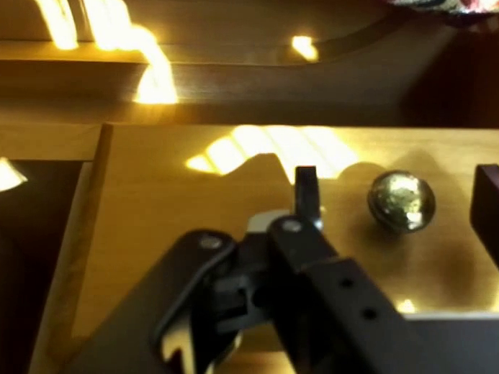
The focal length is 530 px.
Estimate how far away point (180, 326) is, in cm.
9.3
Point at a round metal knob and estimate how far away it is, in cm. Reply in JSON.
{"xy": [402, 197], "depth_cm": 17.3}
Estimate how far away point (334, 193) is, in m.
0.19
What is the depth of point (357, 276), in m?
0.10
